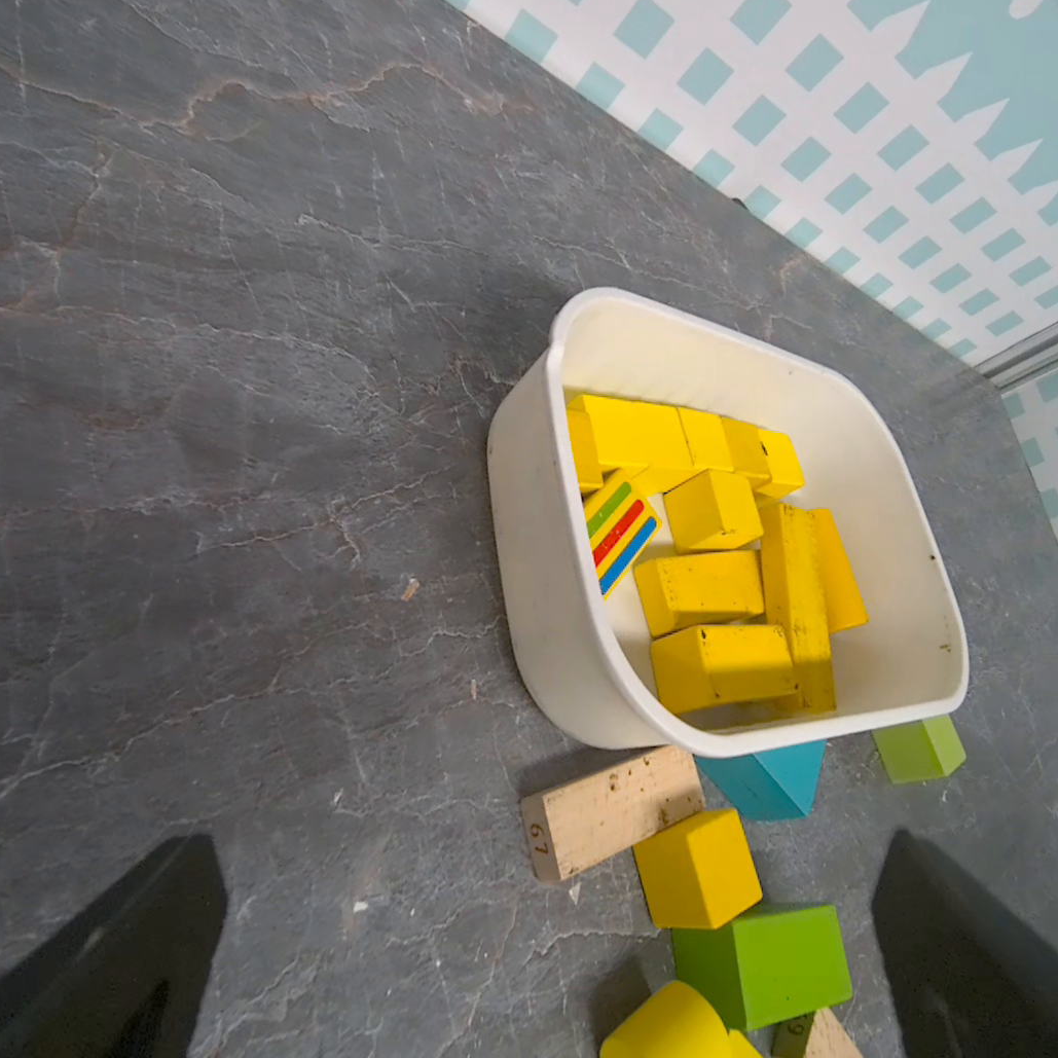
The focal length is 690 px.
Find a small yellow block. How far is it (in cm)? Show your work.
Pixel: (693, 864)
Opposite edges: (644, 890), (752, 858)
Size in the image = √((752 - 644)² + (890 - 858)²) = 113 px
Actual size ≈ 4.0 cm
Depth = focal length × actual size / size in the image = 690 × 4.0 / 113 = 24.4 cm
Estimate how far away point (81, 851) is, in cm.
16.1
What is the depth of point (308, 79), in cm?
30.4
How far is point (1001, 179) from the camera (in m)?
0.591
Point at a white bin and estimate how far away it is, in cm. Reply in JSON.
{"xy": [631, 345], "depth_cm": 29.4}
